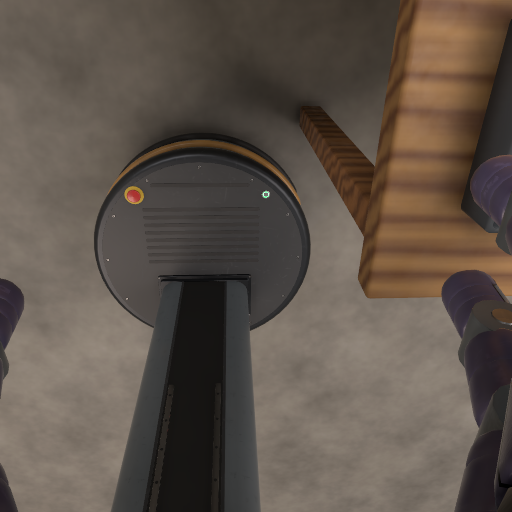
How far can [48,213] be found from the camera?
1383mm

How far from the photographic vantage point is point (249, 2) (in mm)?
1125

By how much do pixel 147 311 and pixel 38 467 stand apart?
1276 millimetres

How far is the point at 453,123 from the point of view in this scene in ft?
1.49

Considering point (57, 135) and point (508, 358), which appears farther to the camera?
point (57, 135)

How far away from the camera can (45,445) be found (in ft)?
6.31

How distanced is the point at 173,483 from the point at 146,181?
68.1 centimetres

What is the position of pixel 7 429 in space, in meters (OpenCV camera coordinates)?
(-1.060, 0.740, 1.860)

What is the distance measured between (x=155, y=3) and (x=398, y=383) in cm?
163.7

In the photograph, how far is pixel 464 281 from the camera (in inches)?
6.26

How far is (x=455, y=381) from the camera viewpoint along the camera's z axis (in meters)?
1.86

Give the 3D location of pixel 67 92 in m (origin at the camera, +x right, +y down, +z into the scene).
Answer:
(-0.523, -0.454, 1.209)

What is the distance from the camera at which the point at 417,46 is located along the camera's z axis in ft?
1.36

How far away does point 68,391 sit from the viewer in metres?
1.77

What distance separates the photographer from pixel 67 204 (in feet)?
4.50

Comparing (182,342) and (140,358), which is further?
(140,358)

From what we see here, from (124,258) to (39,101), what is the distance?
0.51 meters

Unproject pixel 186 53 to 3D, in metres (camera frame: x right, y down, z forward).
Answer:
(-0.188, -0.546, 1.176)

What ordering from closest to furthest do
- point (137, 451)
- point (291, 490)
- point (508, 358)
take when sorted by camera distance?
point (508, 358), point (137, 451), point (291, 490)

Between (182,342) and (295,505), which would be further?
(295,505)

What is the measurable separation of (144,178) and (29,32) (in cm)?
50.4

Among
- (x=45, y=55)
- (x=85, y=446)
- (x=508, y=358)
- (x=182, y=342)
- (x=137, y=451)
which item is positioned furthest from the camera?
(x=85, y=446)

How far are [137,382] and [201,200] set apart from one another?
98.5cm
